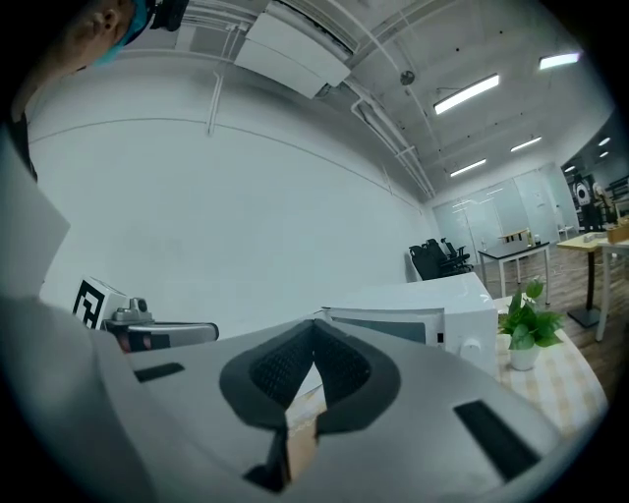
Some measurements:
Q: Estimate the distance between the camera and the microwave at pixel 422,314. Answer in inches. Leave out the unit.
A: 10.0
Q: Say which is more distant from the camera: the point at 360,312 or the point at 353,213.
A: point at 353,213
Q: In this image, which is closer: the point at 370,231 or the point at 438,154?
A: point at 370,231
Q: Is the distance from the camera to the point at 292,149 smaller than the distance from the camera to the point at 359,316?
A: Nope
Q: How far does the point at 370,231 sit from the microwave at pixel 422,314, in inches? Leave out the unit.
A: 51.0
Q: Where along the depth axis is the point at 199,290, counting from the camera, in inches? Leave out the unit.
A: 20.0
